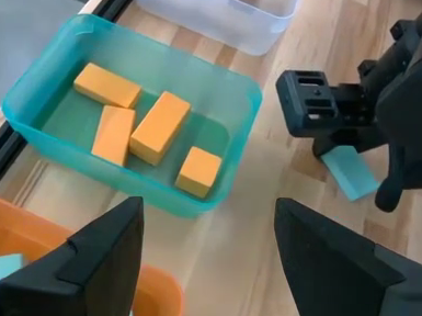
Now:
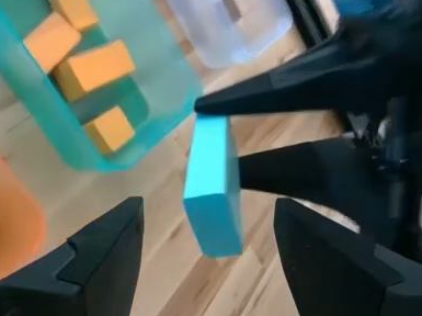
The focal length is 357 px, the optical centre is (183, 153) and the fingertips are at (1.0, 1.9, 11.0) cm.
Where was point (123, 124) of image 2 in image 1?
[207, 158]
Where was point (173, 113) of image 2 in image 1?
[247, 117]
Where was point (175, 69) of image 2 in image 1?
[227, 83]
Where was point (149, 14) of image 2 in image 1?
[175, 58]
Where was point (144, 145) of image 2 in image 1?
[233, 161]
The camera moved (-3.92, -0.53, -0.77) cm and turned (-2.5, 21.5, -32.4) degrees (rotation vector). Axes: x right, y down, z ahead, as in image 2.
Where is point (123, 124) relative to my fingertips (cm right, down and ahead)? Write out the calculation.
Match in image 1: (207, 158)
Lens distortion: small
Corrected for the turn = (207, 158) rotated by (2.5, -21.5, 32.4) degrees = (74, 117)
Disparity in x = 74 - 123 = -49 px
Pixels from centre = 74 - 183 = -109 px
Depth = (focal length × move right - pixels from centre × move ahead) / disparity = (357 × (-3.92) - (-109) × (-0.77)) / (-49) = (-1399.44 - 83.93) / (-49) = -1483.37 / (-49) = 30.3 cm
Right of the camera = (x - centre x) × depth / focal length = (123 - 183) × 30.3 / 357 = -5.1 cm
Down from the camera = (y - centre y) × depth / focal length = (124 - 153) × 30.3 / 357 = -2.5 cm
Offset = (right, down, depth) - fingertips = (-5.1, -2.5, 30.3) - (1.0, 1.9, 11.0) = (-6.1, -4.4, 19.3) cm
Between the fingers? no
